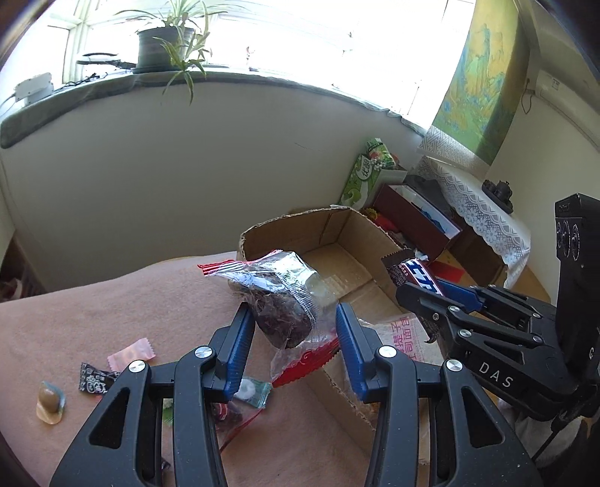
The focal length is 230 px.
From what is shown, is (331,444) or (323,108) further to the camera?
(323,108)

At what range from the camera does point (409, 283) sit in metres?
0.145

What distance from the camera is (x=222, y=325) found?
20.3cm

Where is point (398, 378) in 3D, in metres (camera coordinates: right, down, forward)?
(0.034, 0.043, 0.063)

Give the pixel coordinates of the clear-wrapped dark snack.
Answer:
(279, 296)

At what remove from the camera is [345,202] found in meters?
0.887

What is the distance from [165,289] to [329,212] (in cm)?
20.8

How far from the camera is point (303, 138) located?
24.66 inches

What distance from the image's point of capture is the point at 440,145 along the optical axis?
0.902 meters

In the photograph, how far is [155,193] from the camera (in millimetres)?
506

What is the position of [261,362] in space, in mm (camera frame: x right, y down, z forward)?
(-31, 101, 188)

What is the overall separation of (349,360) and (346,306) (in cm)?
3.3

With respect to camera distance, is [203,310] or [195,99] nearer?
[203,310]

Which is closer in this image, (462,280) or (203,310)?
(203,310)

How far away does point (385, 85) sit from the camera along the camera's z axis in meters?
1.394

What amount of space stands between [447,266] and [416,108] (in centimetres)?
157.5

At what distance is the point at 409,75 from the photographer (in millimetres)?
1356

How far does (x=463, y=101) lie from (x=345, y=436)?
4.418 feet
